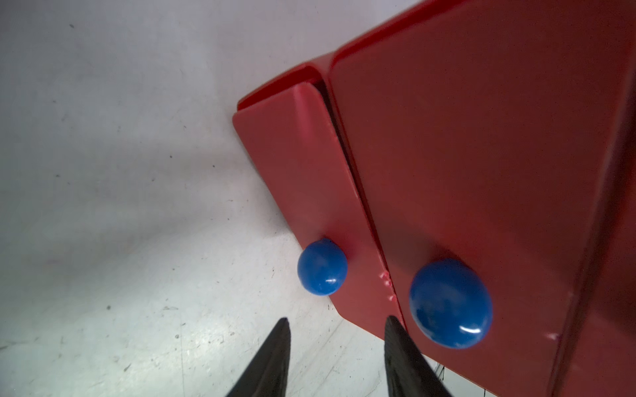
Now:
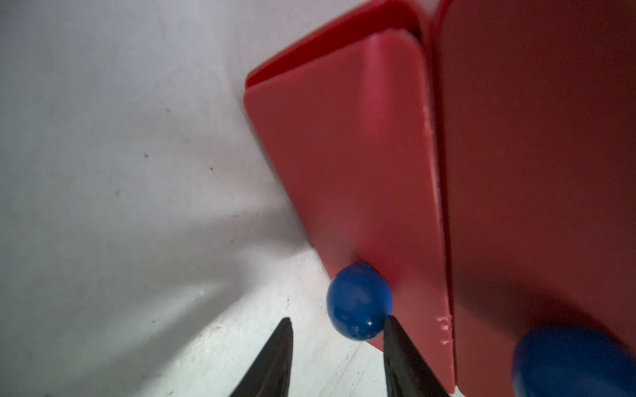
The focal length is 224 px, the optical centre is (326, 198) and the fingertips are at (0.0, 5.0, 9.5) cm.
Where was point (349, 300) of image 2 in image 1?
[314, 265]
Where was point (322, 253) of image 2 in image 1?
[297, 233]
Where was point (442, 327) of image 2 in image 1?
[385, 283]
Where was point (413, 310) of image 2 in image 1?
[364, 272]
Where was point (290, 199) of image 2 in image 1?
[270, 193]
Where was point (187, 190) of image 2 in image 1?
[197, 180]
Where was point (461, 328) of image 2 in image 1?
[396, 282]
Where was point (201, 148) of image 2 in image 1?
[206, 152]
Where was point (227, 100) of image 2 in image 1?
[224, 119]
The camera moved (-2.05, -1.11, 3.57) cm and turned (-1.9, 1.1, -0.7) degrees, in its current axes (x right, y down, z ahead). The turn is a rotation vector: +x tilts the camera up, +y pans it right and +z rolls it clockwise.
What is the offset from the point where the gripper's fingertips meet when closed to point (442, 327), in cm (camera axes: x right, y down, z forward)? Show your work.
Match in image 1: (385, 283)
Lens distortion: small
Corrected for the turn = (385, 283) rotated by (1.9, -1.1, 0.7) degrees = (379, 275)
Parallax in x = 379 - 442 = -63 px
Pixels from centre = 379 - 326 = 53 px
Depth = (focal length * move right - pixels from centre * move ahead) / parallax = (224 * (-2.05) - 53 * 3.57) / (-63) = (-459.2 - 189.21) / (-63) = -648.41 / (-63) = 10.3 cm
Right of the camera: about 5.3 cm
Down from the camera: about 5.6 cm
Offset = (right, down, depth) - fingertips = (5.3, 5.6, 10.3) - (0.0, 5.0, 9.5) = (5.3, 0.6, 0.8) cm
Between the fingers? no
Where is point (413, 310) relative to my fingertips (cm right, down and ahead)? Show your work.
Match in image 1: (364, 272)
Lens distortion: small
Corrected for the turn = (364, 272) rotated by (1.9, -1.1, 0.7) degrees = (358, 264)
Parallax in x = 358 - 413 = -55 px
Pixels from centre = 358 - 326 = 32 px
Depth = (focal length * move right - pixels from centre * move ahead) / parallax = (224 * (-2.05) - 32 * 3.57) / (-55) = (-459.2 - 114.24) / (-55) = -573.44 / (-55) = 10.4 cm
Right of the camera: about 4.0 cm
Down from the camera: about 4.9 cm
Offset = (right, down, depth) - fingertips = (4.0, 4.9, 10.4) - (0.0, 5.0, 9.5) = (4.0, -0.1, 0.9) cm
Between the fingers? maybe
